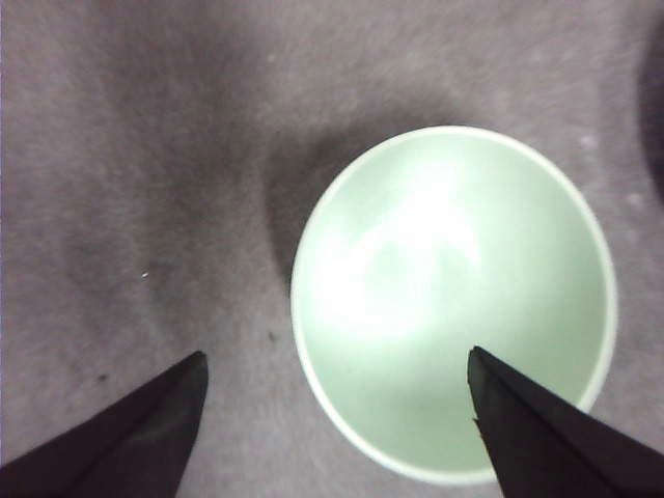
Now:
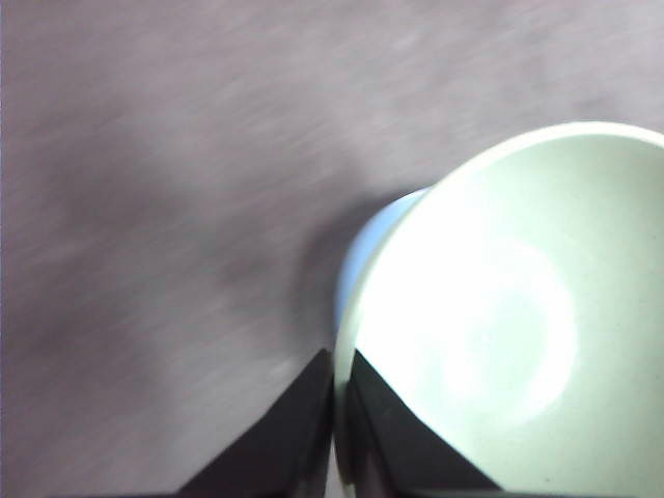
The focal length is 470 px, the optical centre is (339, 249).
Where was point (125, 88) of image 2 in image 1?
out of view
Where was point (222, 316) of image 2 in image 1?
[535, 74]
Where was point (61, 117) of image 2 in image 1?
out of view
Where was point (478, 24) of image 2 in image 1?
out of view
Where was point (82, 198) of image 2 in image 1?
out of view
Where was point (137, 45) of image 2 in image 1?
out of view
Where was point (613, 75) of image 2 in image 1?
out of view
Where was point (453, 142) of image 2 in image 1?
out of view
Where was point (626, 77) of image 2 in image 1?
out of view
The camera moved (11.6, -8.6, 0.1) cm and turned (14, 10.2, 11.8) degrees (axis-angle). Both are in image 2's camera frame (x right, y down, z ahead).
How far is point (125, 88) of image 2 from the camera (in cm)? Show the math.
Match in image 1: out of view, so can't triangulate
Estimated depth ≈ 32.4 cm
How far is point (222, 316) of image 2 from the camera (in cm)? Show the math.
Match in image 1: (535, 74)
Lens distortion: small
Corrected for the turn = (535, 74) rotated by (-14, -10.2, -11.8) degrees = (410, 177)
Shift in x = 410 - 222 = 188 px
Pixels from centre = 410 - 339 = 71 px
Depth = (focal length · move right - pixels from centre · move ahead) / shift = (470 · 11.6 - 71 · 0.1) / 188 = (5452 - 7.1) / 188 = 5444.9 / 188 = 29.0 cm
